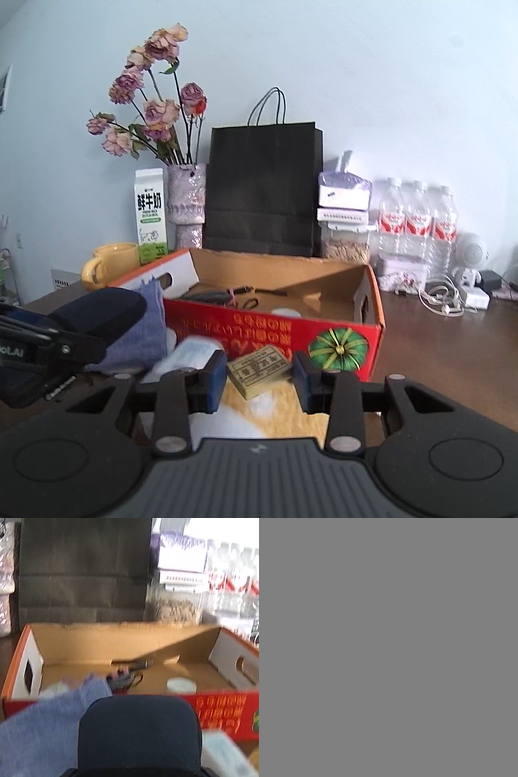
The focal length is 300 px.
Q: quick q: the dark blue case at pixel <138, 753> under 5 cm from the cam? (yes/no)
A: No.
Q: How far is the red cardboard box at pixel <224, 713> from me, looking through this camera? (Unit: centimeters) Number only.
A: 29.8
Q: camera to the blue cloth at pixel <45, 737> distance pls
(Unit: centimeters) Number only.
A: 24.0
Q: How far away does the point at <243, 715> sit from the point where this was shot? (Unit: centimeters) Number only.
A: 30.5
Q: what is distance between the blue cloth at pixel <45, 737> and the red cardboard box at pixel <224, 713>
(Unit: centimeters) Number only.
A: 17.9
